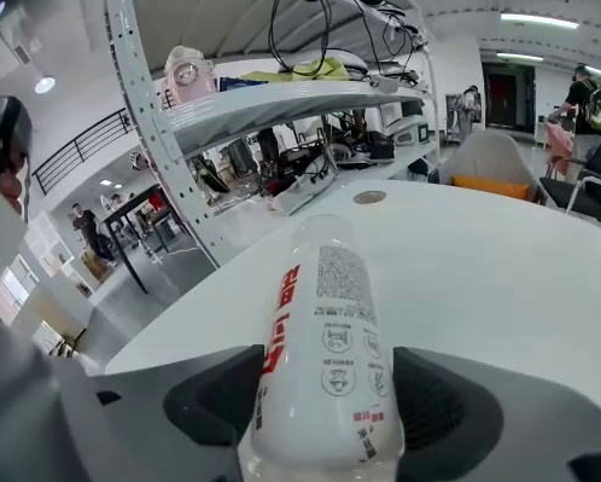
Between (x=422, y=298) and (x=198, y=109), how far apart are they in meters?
0.471

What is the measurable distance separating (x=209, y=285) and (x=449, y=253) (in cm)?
30.7

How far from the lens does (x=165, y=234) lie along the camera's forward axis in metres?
2.358

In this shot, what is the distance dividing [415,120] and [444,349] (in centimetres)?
168.4

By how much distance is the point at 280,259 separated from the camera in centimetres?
24.5

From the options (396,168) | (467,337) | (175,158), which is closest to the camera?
(467,337)

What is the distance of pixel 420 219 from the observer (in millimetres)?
213

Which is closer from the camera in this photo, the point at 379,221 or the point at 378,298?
the point at 378,298

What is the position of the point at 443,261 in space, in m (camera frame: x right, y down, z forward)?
(0.146, 0.019, 0.151)

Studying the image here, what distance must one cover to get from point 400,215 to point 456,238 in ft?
0.279

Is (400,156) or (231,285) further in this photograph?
(400,156)

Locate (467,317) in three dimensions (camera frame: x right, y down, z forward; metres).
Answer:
(0.134, 0.060, 0.102)

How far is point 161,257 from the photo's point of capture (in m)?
2.033

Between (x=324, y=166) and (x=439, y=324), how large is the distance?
679 mm

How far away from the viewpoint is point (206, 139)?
0.547 m

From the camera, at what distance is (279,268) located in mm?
229

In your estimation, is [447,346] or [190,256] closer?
[447,346]

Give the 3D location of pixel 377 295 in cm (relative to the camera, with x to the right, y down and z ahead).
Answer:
(6.9, 4.9, 15.1)

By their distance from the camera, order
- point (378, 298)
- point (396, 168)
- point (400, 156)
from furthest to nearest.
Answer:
1. point (400, 156)
2. point (396, 168)
3. point (378, 298)

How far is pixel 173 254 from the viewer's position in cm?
197.5

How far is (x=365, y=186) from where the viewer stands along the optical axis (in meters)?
0.345

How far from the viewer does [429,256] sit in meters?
0.163

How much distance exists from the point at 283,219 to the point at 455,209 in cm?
48.1
